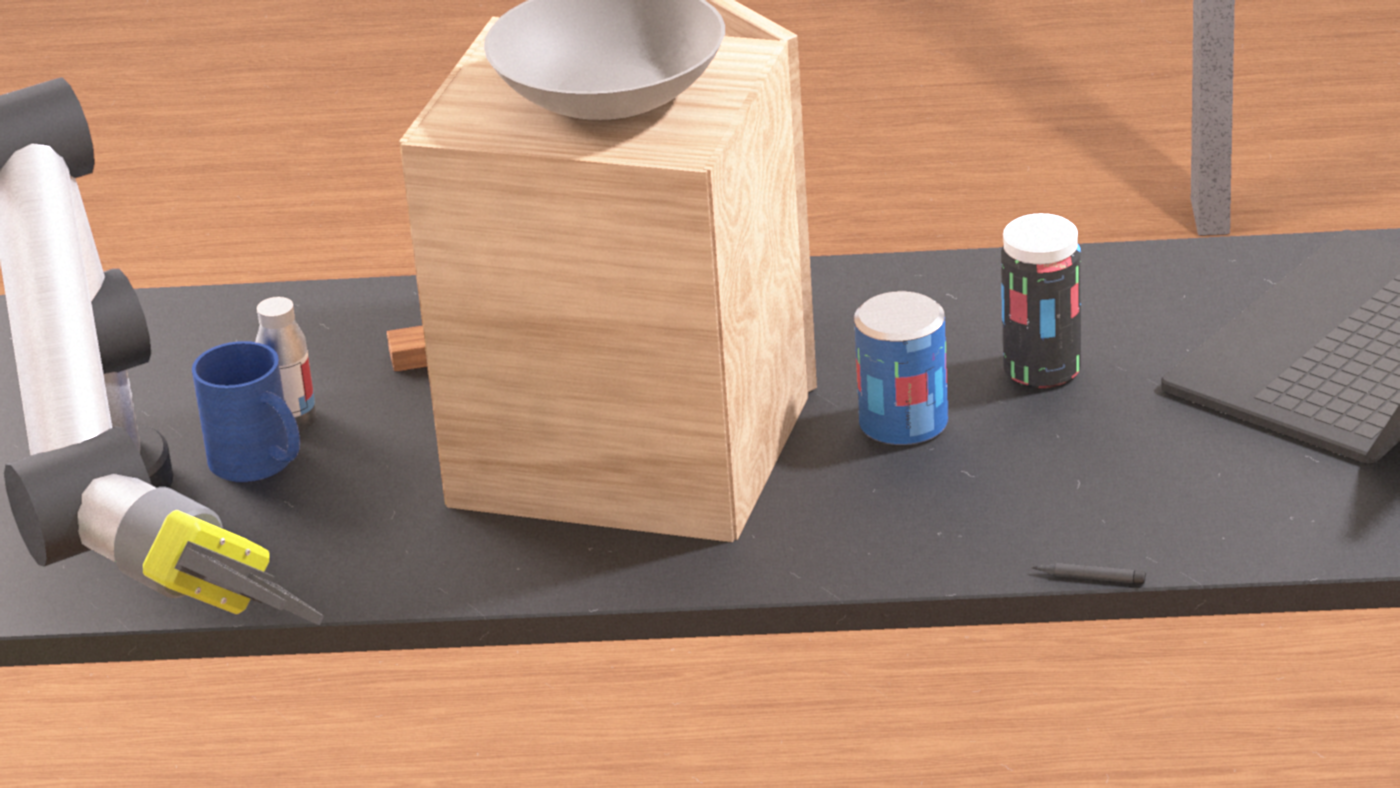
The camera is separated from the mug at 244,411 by 2.89 meters.
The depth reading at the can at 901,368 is 2.86 meters.
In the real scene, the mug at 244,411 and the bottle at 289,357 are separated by 0.08 meters, point to point.
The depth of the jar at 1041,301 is 2.91 meters.
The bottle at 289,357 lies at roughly 2.95 meters from the camera.
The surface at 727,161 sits 2.67 meters from the camera.
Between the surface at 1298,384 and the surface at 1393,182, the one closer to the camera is the surface at 1298,384.
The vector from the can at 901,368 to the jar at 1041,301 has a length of 0.14 meters.
